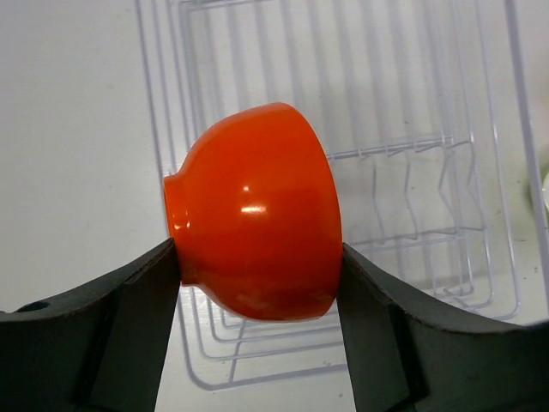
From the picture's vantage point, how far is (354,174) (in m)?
0.383

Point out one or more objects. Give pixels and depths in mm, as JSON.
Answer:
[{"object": "orange bowl", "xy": [257, 215], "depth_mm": 123}]

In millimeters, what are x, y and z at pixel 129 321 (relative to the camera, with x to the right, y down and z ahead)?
(-41, 32, 96)

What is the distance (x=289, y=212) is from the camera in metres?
0.122

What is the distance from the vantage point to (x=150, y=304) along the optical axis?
0.111 metres

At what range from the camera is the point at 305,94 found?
0.383 metres

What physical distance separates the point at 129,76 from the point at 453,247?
1.380 ft

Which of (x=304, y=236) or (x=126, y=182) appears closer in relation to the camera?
(x=304, y=236)

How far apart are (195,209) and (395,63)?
34.6cm

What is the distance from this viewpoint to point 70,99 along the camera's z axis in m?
0.384

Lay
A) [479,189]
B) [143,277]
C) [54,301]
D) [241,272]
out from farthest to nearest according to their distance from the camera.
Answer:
[479,189] → [241,272] → [143,277] → [54,301]

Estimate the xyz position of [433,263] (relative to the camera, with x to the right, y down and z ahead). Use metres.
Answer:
(0.184, 0.063, 0.383)

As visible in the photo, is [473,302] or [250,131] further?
[473,302]

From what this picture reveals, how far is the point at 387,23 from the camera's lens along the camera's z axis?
382 mm

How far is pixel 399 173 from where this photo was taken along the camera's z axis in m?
0.383

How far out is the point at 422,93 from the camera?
15.04 inches

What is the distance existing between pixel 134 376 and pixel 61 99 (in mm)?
393

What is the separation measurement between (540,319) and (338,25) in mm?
411
